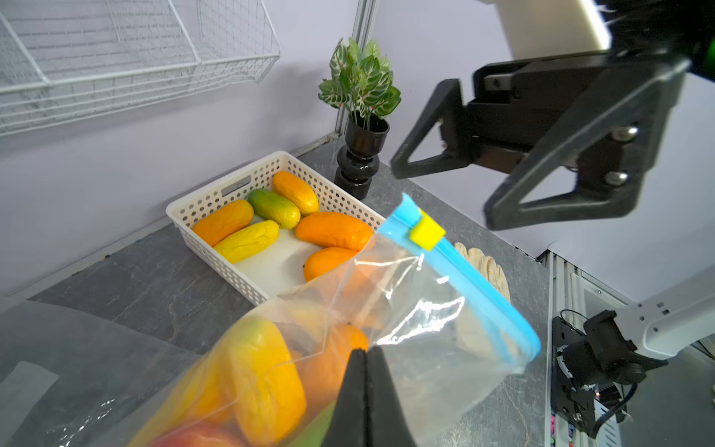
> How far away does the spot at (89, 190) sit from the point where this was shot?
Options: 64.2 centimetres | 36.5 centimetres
36.5 centimetres
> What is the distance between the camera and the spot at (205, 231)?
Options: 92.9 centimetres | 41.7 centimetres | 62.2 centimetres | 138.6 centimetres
41.7 centimetres
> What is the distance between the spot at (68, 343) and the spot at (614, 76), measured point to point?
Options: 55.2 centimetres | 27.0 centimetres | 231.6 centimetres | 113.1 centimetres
55.2 centimetres
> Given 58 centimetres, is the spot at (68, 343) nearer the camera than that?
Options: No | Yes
Yes
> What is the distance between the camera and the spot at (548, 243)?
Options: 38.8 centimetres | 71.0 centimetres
71.0 centimetres
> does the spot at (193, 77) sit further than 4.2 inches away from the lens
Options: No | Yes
Yes
